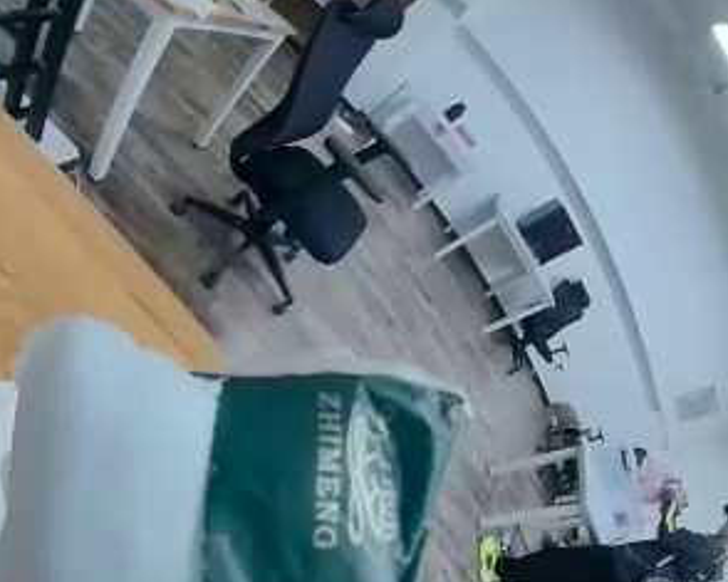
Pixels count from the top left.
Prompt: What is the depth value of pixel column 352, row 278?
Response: About 7.8 ft

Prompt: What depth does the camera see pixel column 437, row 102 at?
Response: About 13.7 ft

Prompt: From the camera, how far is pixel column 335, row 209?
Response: About 5.0 ft

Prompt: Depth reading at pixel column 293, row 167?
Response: About 4.7 ft

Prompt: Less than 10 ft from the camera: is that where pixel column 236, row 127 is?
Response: Yes

